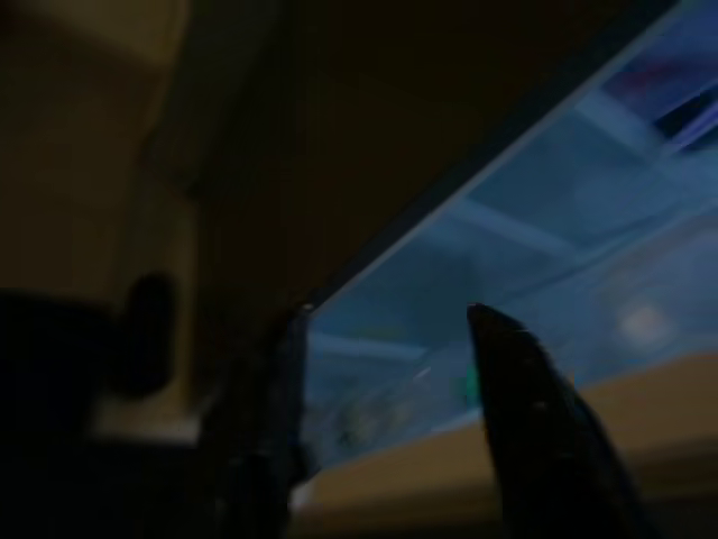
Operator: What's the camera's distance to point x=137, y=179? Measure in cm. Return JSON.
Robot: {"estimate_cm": 87.8}
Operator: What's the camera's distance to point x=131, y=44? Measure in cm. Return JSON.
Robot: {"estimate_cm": 102.4}
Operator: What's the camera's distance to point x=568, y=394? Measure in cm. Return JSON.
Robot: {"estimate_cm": 7.9}
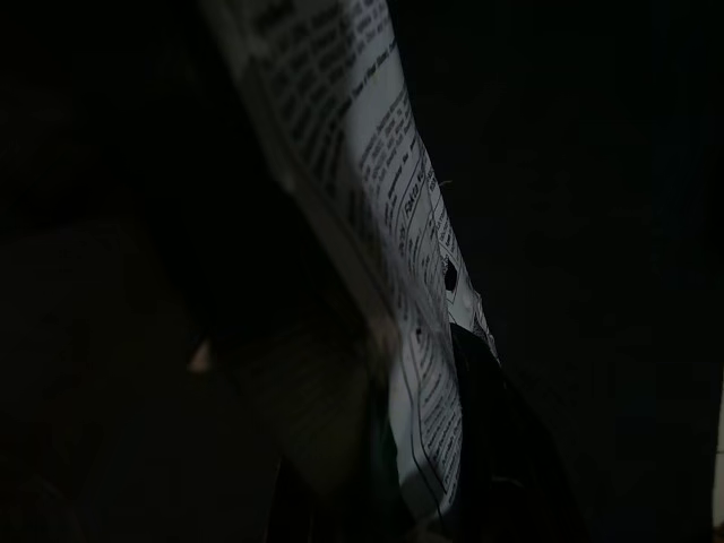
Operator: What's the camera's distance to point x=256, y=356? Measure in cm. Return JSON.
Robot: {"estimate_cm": 6.0}
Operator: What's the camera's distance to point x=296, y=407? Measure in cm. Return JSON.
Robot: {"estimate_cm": 6.4}
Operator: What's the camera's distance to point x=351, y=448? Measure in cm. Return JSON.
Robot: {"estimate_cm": 6.5}
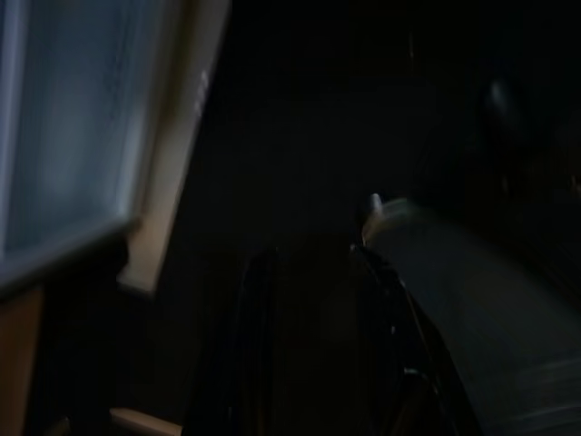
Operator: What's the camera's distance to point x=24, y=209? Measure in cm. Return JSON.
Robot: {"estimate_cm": 33.0}
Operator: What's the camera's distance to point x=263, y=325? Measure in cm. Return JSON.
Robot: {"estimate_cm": 7.6}
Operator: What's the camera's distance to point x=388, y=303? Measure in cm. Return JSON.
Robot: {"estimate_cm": 7.9}
